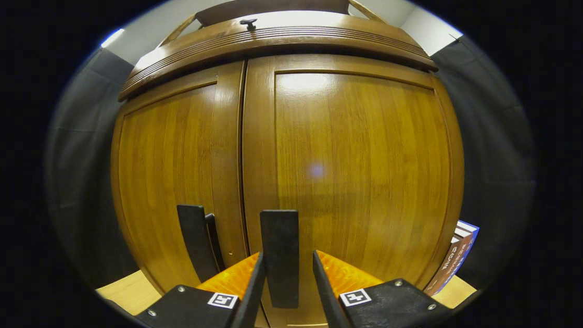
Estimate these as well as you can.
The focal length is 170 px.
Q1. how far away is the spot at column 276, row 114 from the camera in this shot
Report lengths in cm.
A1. It's roughly 16.6cm from the lens.

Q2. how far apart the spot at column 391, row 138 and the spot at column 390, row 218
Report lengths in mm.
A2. roughly 100mm

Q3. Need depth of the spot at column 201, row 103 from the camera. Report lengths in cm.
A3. The spot at column 201, row 103 sits about 17.1cm away.

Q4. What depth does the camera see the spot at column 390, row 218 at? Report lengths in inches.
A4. About 6.1in.

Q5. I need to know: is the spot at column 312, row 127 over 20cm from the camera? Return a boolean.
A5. False

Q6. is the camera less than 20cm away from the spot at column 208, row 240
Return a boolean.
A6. True

